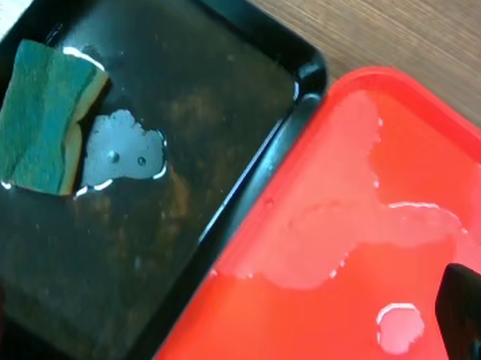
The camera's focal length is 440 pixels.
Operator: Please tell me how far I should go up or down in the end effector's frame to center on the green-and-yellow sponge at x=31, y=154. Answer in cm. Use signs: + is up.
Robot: -6.1
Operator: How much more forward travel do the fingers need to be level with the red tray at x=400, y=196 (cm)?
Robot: 20.8
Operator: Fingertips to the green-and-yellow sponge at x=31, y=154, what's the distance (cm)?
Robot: 21.7
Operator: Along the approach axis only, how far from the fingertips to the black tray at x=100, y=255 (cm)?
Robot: 16.2
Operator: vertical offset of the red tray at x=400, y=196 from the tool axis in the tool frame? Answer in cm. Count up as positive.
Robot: -11.6
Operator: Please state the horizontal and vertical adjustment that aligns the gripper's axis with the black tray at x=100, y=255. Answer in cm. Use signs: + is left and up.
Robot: +8.1, -13.5
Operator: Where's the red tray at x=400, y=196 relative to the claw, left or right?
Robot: right
